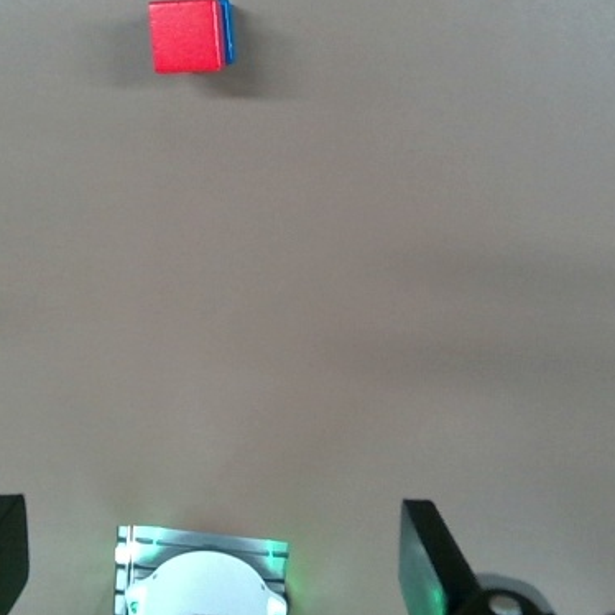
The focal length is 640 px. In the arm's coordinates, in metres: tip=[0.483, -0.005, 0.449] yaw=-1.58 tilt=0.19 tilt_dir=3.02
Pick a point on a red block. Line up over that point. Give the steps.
Red block: at (186, 25)
Where the gripper would land: (256, 201)
Error right in the picture ≈ -0.046 m
Error up in the picture ≈ 0.147 m
Picture right, in the arm's axes = (cos(yaw), sin(yaw)) = (cos(-1.58), sin(-1.58)) = (-0.009, -1.000)
Picture up, in the arm's axes = (-sin(yaw), cos(yaw)) = (1.000, -0.009)
Move = error right · picture right + error up · picture up = -0.046 · (-0.009, -1.000) + 0.147 · (1.000, -0.009) = (0.147, 0.045) m
Goal = tip + move = (0.483, -0.005) + (0.147, 0.045) = (0.630, 0.040) m
Length of the move = √(0.147² + 0.045²) = 0.154 m
Lined up before the move (within 0.02 m)? 0.154 ≥ 0.02, so no
